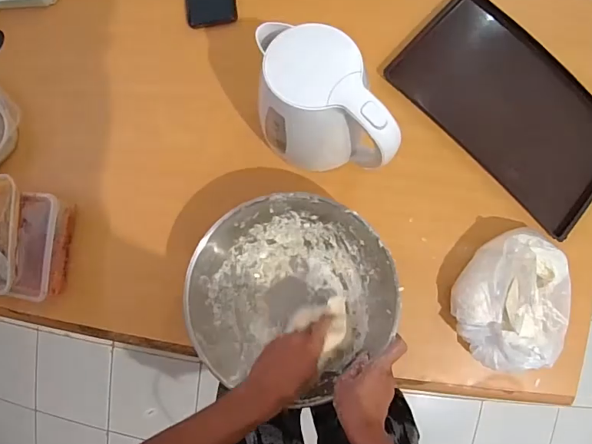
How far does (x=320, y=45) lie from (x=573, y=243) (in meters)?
0.477

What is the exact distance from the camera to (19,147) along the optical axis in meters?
0.710

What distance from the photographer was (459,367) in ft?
2.100

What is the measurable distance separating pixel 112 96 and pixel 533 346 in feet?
2.410

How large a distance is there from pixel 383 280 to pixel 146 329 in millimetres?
352

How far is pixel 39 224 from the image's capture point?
2.014ft

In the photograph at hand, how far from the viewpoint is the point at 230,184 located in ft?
2.278

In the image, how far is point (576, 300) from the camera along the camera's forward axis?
2.077 feet

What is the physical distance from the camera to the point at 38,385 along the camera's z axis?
139.5 centimetres

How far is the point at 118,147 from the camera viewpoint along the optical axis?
696mm

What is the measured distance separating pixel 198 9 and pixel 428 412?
1.268m

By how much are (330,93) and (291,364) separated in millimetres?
306

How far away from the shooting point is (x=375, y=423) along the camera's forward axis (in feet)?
1.592

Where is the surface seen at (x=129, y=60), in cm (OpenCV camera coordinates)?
(-26.1, -26.7, 69.8)

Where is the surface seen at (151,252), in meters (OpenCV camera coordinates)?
(-0.215, 0.042, 0.681)

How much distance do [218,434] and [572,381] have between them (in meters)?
0.571

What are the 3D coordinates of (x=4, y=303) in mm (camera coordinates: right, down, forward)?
(-487, 125, 676)

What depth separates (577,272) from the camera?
2.077 feet
